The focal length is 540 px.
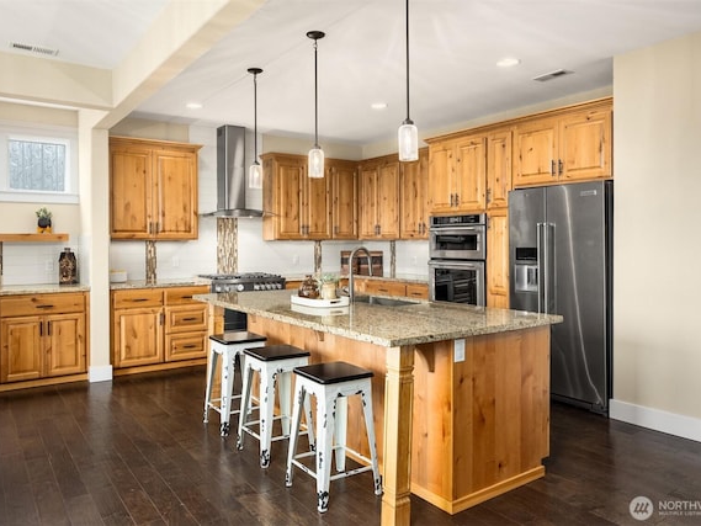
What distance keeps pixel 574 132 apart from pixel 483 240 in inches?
50.0

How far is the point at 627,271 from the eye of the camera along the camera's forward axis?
13.1 ft

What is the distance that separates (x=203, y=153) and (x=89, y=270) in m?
2.01

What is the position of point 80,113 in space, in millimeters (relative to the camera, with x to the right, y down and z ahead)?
(-2775, -1533, 5530)

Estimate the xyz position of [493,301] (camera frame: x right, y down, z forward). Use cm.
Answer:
(135, 36, 508)

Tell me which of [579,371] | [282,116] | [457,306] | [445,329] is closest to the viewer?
[445,329]

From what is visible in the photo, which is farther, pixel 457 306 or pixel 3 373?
pixel 3 373

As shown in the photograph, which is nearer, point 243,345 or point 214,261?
point 243,345

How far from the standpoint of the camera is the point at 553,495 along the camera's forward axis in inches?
111

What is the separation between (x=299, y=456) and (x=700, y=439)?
2.67 meters

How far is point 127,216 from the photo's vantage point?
226 inches

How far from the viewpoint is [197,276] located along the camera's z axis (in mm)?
6275

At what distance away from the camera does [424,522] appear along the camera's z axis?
254 cm

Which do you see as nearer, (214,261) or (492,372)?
(492,372)

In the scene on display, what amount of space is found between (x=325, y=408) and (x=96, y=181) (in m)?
3.77

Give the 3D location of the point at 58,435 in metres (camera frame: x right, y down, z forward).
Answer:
(-2.03, 1.20, 3.74)

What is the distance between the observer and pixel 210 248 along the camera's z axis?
6.59m

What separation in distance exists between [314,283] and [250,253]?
3516 mm

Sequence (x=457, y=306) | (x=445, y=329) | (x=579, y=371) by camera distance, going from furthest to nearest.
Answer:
1. (x=579, y=371)
2. (x=457, y=306)
3. (x=445, y=329)

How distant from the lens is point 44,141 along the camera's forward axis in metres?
5.62

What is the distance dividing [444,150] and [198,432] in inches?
142

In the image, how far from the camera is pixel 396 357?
2.43 m

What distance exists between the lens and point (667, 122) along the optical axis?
3.76 m
